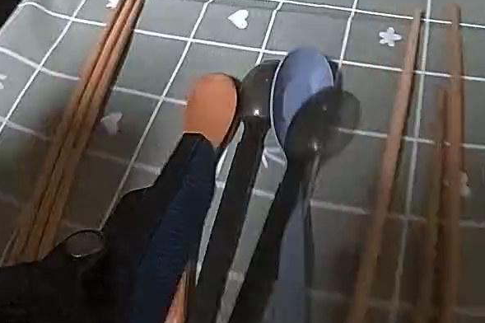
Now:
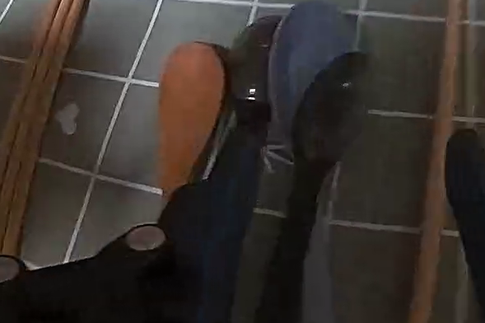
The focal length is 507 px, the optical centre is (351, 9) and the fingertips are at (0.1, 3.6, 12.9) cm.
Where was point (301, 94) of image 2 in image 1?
[293, 114]
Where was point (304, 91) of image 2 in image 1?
[295, 112]
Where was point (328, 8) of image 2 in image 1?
[316, 56]
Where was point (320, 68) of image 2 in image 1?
[307, 97]
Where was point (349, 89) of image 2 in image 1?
[327, 112]
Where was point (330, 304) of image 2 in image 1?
[303, 259]
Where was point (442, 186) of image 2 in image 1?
[390, 184]
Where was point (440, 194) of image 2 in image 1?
[387, 189]
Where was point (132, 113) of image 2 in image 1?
[163, 121]
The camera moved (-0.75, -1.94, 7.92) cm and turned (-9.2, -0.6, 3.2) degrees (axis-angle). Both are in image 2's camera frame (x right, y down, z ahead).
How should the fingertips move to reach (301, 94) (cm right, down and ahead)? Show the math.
Match in image 1: (293, 114)
Lens distortion: small
With the camera's turn undone = (293, 114) rotated by (9.2, 0.6, -3.2) degrees = (303, 34)
Disparity in y = 34 - 94 = -60 px
Pixels from centre = 34 - 9 = 25 px
Depth = (focal length * move down - pixels from centre * move ahead) / disparity = (507 * (-1.94) - 25 * 7.92) / (-60) = (-983.58 - 198) / (-60) = -1181.58 / (-60) = 19.7 cm
Right of the camera = (x - centre x) * depth / focal length = (301 - 351) * 19.7 / 507 = -1.9 cm
Down from the camera = (y - centre y) * depth / focal length = (94 - 9) * 19.7 / 507 = 3.3 cm
Offset = (right, down, depth) - fingertips = (-1.9, 3.3, 19.7) - (0.1, 3.6, 12.9) = (-2.0, -0.3, 6.8) cm
Would the fingertips close on that exact spot? no
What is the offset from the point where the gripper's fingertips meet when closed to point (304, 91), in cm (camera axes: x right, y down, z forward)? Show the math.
Match in image 1: (295, 112)
Lens distortion: small
With the camera's turn undone = (295, 112) rotated by (9.2, 0.6, -3.2) degrees = (305, 32)
Disparity in y = 32 - 91 = -59 px
Pixels from centre = 32 - 9 = 23 px
Depth = (focal length * move down - pixels from centre * move ahead) / disparity = (507 * (-1.94) - 23 * 7.92) / (-59) = (-983.58 - 182.16) / (-59) = -1165.74 / (-59) = 19.8 cm
Right of the camera = (x - centre x) * depth / focal length = (304 - 351) * 19.8 / 507 = -1.8 cm
Down from the camera = (y - centre y) * depth / focal length = (91 - 9) * 19.8 / 507 = 3.2 cm
Offset = (right, down, depth) - fingertips = (-1.8, 3.2, 19.8) - (0.1, 3.6, 12.9) = (-1.9, -0.4, 6.9) cm
Would the fingertips close on that exact spot? no
